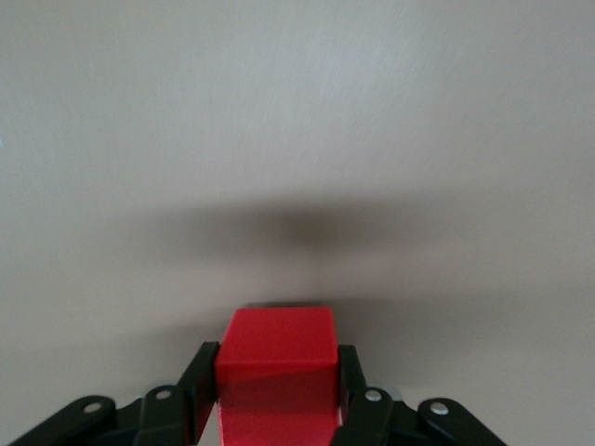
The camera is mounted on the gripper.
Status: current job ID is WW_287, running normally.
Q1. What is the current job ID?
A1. The current job ID is WW_287.

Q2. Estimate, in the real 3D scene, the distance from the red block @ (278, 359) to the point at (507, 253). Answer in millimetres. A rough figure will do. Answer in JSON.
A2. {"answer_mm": 129}

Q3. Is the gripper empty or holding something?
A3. The gripper is holding something between its fingers.

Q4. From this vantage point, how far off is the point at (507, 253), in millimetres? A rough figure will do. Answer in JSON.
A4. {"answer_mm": 183}

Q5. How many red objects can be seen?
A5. Just one.

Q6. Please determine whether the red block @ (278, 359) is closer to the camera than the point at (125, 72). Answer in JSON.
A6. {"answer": true}

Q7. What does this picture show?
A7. A black gripper has a red block between its fingers, in front of a plain pale grey surface with soft shadows on it.

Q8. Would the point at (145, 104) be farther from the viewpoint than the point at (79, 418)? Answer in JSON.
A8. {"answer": true}

